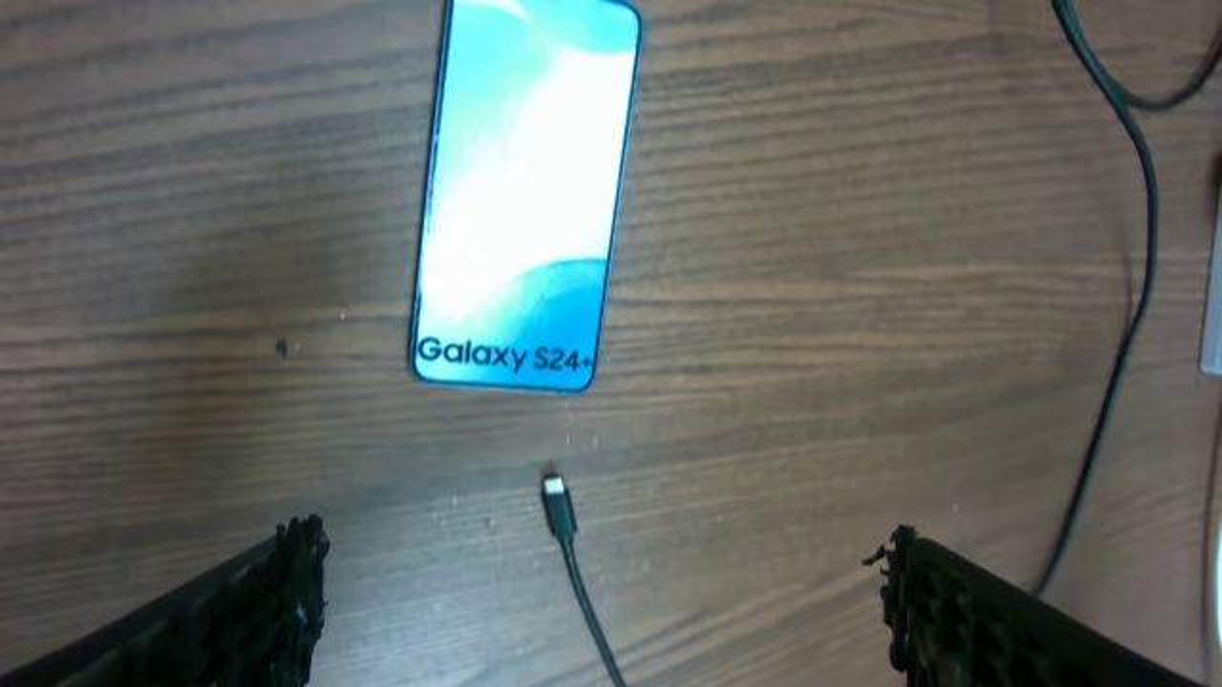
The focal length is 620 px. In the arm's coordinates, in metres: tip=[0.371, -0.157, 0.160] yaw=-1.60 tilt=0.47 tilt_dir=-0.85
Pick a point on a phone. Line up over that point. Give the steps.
Phone: pixel (541, 56)
Spot straight below the gripper: (467, 374)
Offset right in the picture ≈ 0.029 m
Offset up in the picture ≈ 0.122 m
Picture right, in the arm's axes = (cos(yaw), sin(yaw)) = (cos(-1.60), sin(-1.60)) = (-0.029, -1.000)
Picture up, in the arm's axes = (-sin(yaw), cos(yaw)) = (1.000, -0.029)
Move = offset right * picture right + offset up * picture up = 0.029 * (-0.029, -1.000) + 0.122 * (1.000, -0.029) = (0.121, -0.033) m
Goal = tip + move = (0.371, -0.157) + (0.121, -0.033) = (0.492, -0.190) m
Distance to move = sqrt(0.121^2 + (-0.033)^2) = 0.125 m
Already lined up (within 0.02 m)? 0.125 >= 0.02, so no
